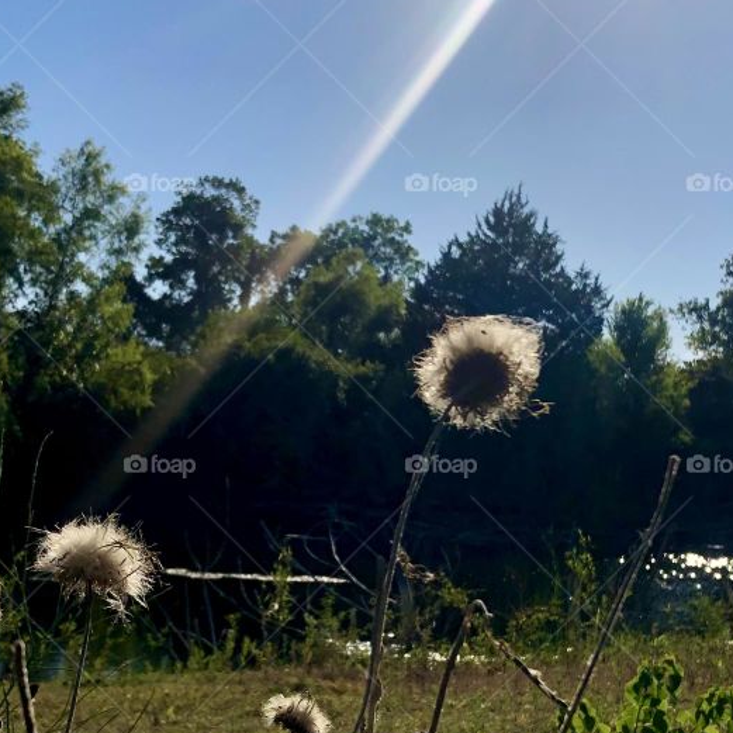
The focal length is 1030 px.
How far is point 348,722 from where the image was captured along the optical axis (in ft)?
22.1

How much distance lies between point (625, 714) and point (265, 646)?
17.6 feet

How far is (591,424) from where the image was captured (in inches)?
1274

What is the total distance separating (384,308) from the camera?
3910 centimetres

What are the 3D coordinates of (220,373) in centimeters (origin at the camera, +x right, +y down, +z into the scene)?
(-412, 22, 2933)

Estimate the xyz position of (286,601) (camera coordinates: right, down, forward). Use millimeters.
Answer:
(-683, 2010, 8686)

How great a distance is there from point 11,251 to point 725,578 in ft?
73.6

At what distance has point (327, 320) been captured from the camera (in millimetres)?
37064

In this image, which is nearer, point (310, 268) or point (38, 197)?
point (38, 197)

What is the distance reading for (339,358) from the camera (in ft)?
109

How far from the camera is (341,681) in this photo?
7963 millimetres

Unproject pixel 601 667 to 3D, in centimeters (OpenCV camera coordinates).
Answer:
(179, 229, 760)

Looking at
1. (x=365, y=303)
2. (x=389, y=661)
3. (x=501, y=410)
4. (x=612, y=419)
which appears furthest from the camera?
(x=365, y=303)

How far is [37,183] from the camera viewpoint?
98.4 ft

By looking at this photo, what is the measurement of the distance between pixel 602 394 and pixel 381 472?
27.0 feet

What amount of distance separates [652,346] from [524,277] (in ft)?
35.2

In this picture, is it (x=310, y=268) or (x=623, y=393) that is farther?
(x=310, y=268)

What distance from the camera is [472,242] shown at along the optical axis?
47503 mm

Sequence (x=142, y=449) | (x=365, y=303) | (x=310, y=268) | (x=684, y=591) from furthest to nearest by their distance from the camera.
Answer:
(x=310, y=268) → (x=365, y=303) → (x=142, y=449) → (x=684, y=591)

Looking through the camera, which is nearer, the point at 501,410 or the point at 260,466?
the point at 501,410

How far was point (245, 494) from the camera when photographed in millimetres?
27848

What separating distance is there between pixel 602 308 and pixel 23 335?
82.4 ft

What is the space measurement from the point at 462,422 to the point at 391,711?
554 cm
